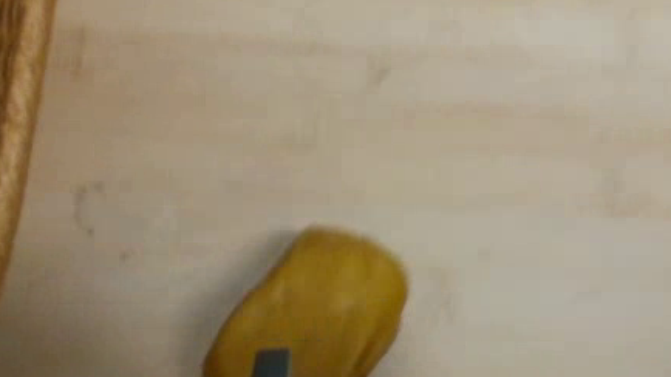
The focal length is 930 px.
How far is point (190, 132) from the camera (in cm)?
36.6
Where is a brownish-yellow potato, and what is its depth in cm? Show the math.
Position in the image: (330, 305)
Edges: (246, 298), (367, 375)
Apparent size = √((367 − 246)² + (375 − 298)²) = 143 px
Real size ≈ 5.0 cm
Distance from the camera = focal length × real size ÷ apparent size = 930 × 5.0 ÷ 143 = 32.5 cm
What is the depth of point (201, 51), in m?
0.38
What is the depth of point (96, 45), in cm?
37.2
